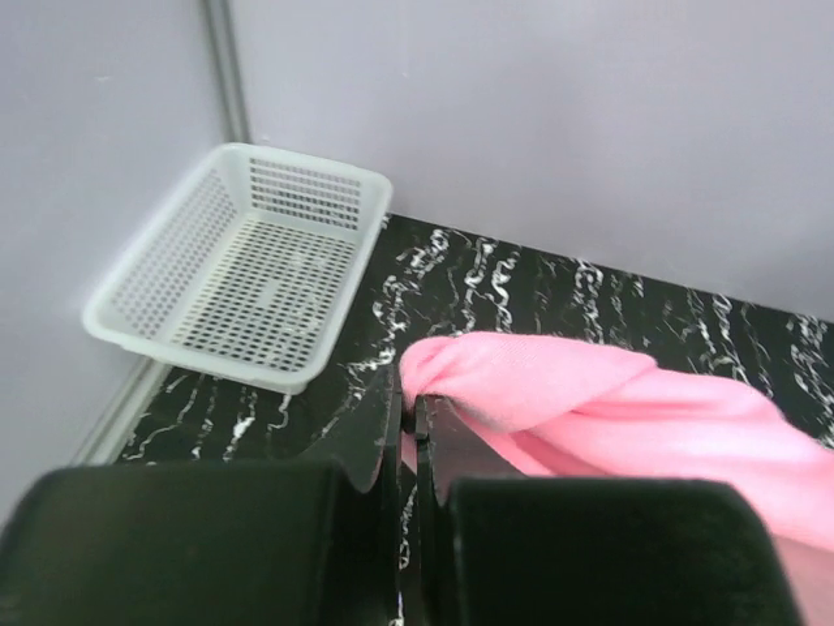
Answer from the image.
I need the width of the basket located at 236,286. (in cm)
25.9 cm

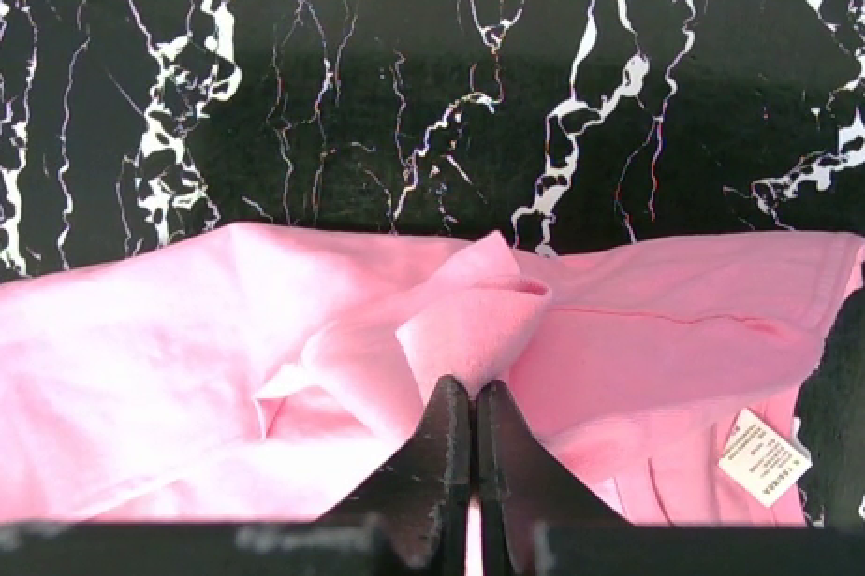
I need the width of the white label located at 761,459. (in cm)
4.0 cm

